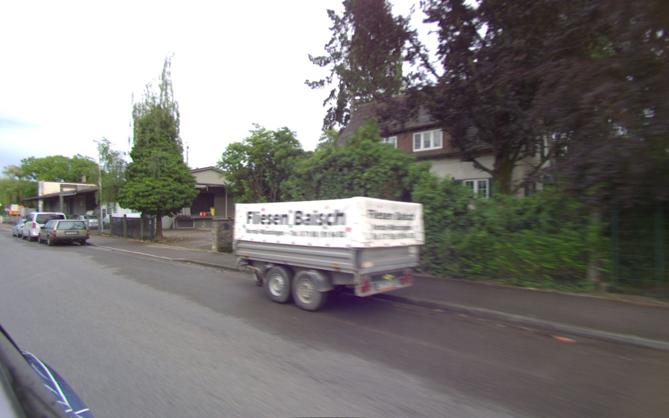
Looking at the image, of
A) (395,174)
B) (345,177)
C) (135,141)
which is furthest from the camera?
(135,141)

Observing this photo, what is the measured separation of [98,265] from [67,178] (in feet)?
267

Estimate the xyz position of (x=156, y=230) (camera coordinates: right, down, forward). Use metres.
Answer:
(-10.49, 1.31, 21.12)

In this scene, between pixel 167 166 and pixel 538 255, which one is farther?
pixel 167 166

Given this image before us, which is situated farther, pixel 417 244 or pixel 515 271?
pixel 515 271

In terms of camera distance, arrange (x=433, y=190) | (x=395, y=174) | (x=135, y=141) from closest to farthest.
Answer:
(x=433, y=190)
(x=395, y=174)
(x=135, y=141)

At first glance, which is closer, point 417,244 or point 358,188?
point 417,244

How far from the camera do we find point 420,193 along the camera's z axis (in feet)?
27.6

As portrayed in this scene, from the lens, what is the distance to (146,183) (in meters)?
19.2

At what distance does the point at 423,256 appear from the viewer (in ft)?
19.9

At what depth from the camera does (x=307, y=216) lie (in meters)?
5.64

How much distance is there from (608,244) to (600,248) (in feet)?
0.45

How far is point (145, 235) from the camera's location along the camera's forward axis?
67.8ft

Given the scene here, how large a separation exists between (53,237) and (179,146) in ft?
26.5

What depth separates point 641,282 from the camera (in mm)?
6350

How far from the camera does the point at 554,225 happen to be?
22.2 feet

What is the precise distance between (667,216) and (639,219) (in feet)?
1.32

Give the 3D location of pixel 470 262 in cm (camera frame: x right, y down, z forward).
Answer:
(314, 119, 772)

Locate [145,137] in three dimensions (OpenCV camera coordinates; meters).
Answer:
(-10.74, -4.00, 20.26)

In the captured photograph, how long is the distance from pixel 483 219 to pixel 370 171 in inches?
123

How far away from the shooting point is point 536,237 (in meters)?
8.29

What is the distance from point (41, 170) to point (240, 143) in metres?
85.9

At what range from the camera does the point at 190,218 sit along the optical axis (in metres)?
37.2
